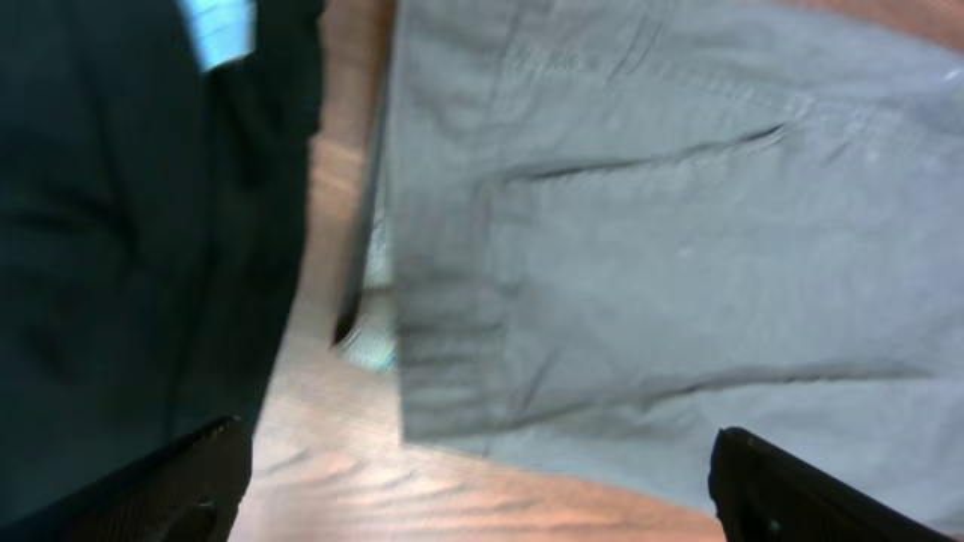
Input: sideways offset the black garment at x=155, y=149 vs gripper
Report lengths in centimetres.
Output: Estimate: 13 centimetres left.
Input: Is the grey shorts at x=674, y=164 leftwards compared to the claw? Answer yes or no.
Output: No
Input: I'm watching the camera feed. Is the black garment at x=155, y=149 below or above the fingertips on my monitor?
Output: The black garment at x=155, y=149 appears above the fingertips in the image.
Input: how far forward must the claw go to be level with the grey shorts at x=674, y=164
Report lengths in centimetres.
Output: Looks like 19 centimetres.
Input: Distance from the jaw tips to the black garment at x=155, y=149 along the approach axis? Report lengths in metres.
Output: 0.12 metres forward.
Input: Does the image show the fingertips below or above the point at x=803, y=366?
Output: In the image, the fingertips are below the point at x=803, y=366.
